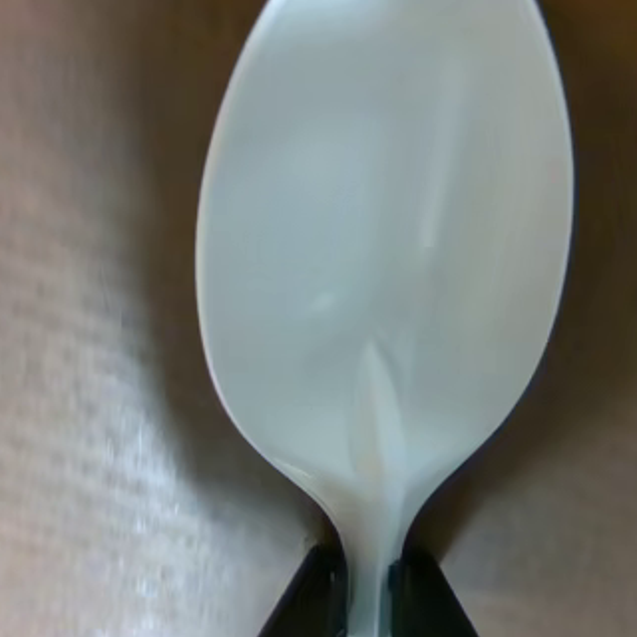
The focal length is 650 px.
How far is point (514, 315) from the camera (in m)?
0.078
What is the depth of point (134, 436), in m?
0.089
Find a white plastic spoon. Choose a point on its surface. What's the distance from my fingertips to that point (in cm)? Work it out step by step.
Where the fingertips would meet: pixel (354, 580), depth: about 9.5 cm
White plastic spoon: pixel (385, 217), depth: about 7.3 cm
Forward = object depth - fingertip depth = 7.3 - 9.5 = -2.2 cm
Right of the fingertips: about 0.4 cm
Down from the fingertips: about -4.9 cm
Distance = sqrt(forward^2 + right^2 + down^2) = sqrt((-2.2)^2 + 0.4^2 + (-4.9)^2) = 5.4 cm
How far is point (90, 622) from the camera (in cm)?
10.6
